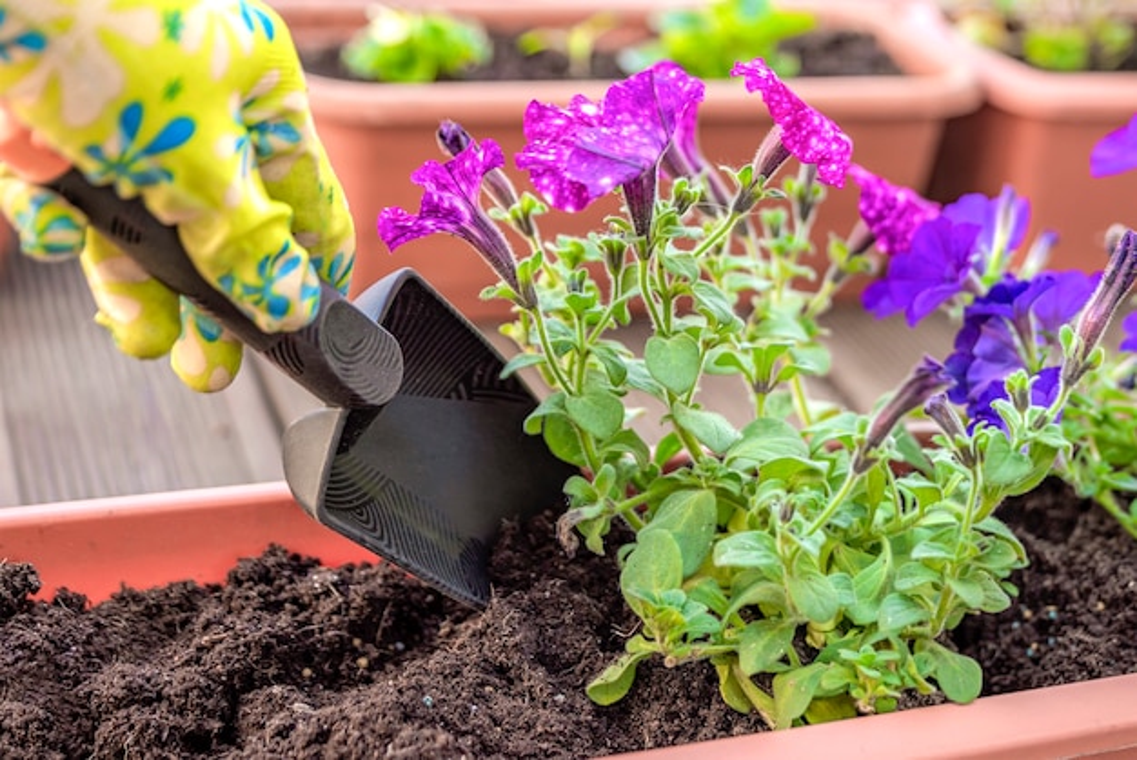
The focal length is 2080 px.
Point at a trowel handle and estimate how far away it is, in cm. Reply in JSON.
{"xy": [302, 355], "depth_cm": 67.6}
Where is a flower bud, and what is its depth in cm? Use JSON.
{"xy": [899, 408], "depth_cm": 72.6}
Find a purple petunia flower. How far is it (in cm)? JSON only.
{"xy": [607, 137], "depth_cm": 71.6}
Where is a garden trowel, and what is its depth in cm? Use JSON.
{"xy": [380, 411], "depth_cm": 77.6}
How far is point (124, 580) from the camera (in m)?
0.831
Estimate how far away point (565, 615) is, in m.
0.779
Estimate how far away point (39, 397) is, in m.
1.158
